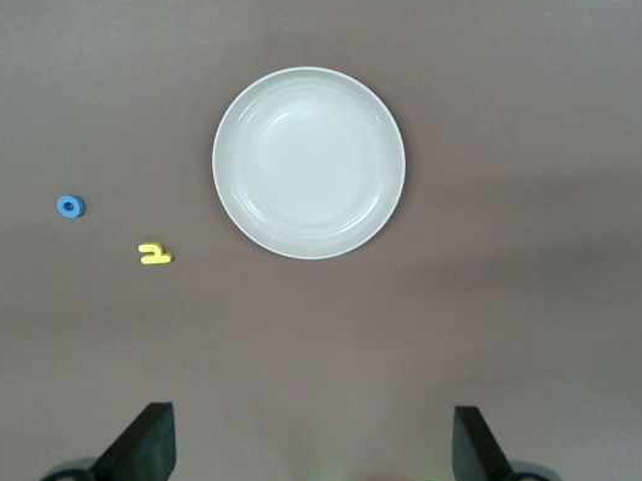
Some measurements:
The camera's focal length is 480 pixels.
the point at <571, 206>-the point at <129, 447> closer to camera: The point at <129, 447>.
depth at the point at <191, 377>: 60.1 cm.
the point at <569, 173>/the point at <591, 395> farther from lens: The point at <591, 395>.
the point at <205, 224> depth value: 54.0 cm.
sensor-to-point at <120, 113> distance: 50.7 cm.
